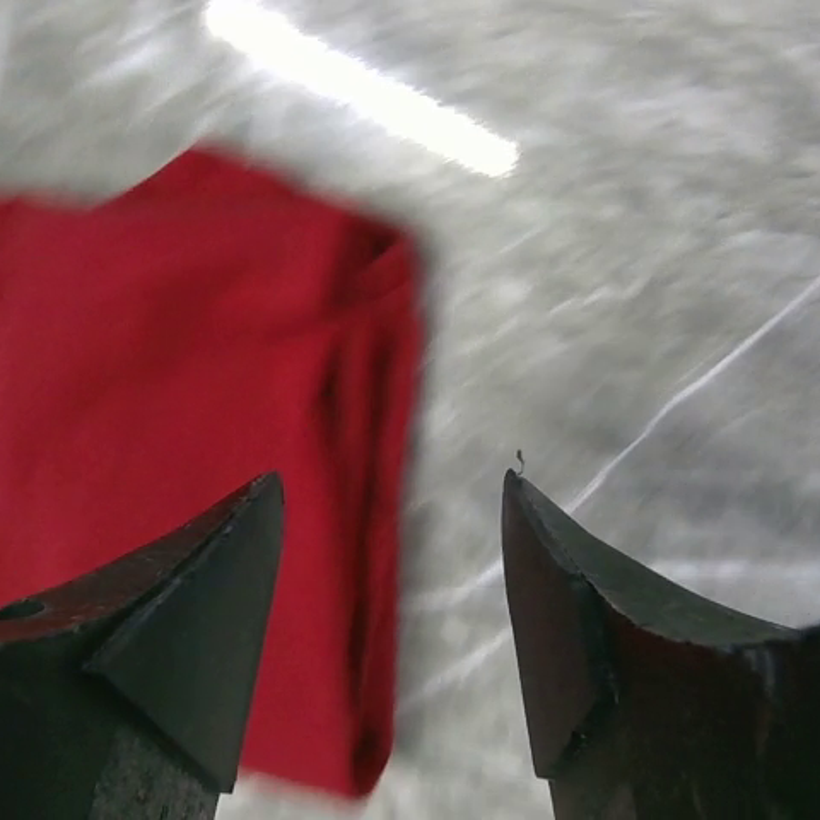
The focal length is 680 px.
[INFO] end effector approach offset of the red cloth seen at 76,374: 0.06 m
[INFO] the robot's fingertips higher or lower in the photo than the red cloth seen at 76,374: Lower
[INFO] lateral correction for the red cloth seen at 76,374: Left
